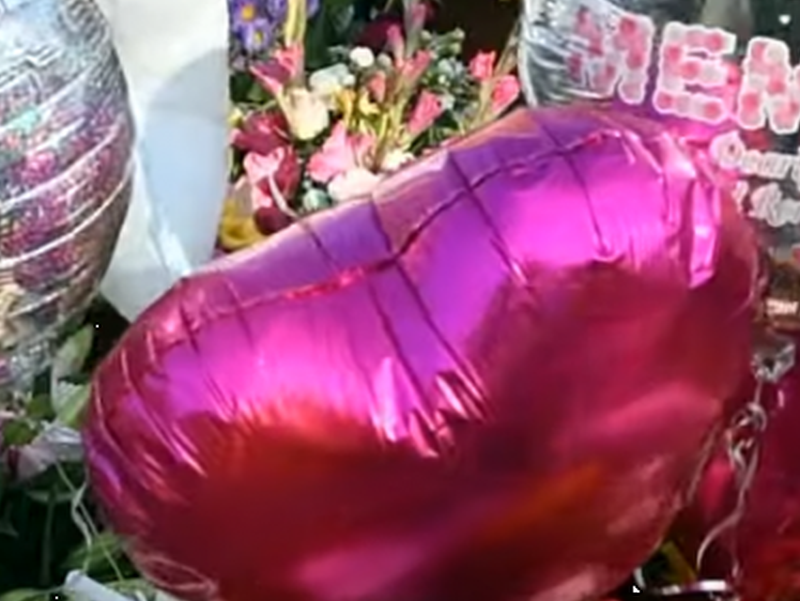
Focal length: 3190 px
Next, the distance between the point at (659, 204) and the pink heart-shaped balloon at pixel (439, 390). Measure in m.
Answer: 0.17 m
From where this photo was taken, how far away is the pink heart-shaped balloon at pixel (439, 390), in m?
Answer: 1.90 m
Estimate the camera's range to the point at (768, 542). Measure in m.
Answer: 2.24 m
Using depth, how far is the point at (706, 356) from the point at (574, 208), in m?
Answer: 0.13 m
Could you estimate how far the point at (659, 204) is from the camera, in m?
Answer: 1.93 m
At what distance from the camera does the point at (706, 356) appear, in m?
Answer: 1.96 m
